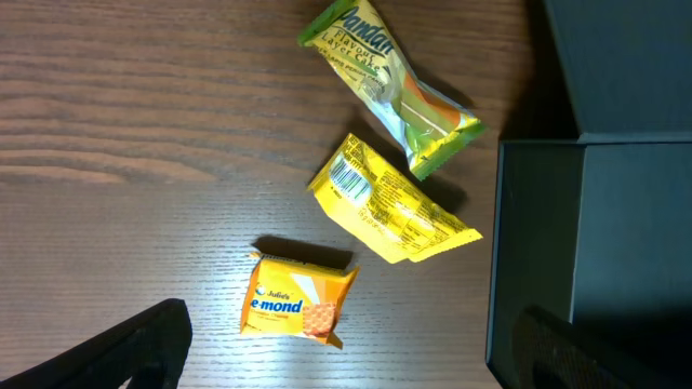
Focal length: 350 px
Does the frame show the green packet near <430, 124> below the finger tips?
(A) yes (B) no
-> B
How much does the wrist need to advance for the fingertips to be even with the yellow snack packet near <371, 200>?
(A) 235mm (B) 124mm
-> B
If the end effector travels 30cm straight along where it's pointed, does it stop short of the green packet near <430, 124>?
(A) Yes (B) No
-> B
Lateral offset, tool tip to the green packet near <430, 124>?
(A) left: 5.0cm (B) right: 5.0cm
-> B
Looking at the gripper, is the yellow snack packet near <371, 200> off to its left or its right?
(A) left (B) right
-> B
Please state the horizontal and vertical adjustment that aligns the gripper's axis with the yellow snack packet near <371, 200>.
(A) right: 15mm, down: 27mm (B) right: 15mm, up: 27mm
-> A
